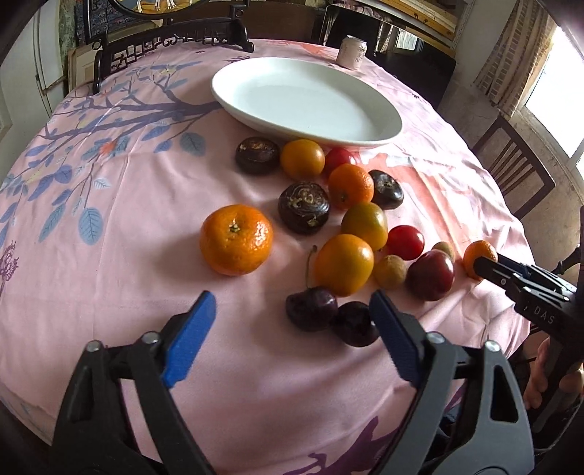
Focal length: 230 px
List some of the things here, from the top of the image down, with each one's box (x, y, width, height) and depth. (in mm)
white can: [336, 35, 31, 35]; 398 mm
white oval plate: [212, 57, 190, 91]; 266 mm
dark brown water chestnut: [235, 137, 45, 38]; 178 mm
red cherry tomato: [322, 147, 35, 31]; 188 mm
dark brown water chestnut: [369, 170, 35, 40]; 182 mm
dark brown water chestnut: [278, 182, 52, 53]; 156 mm
red cherry tomato: [386, 225, 39, 36]; 157 mm

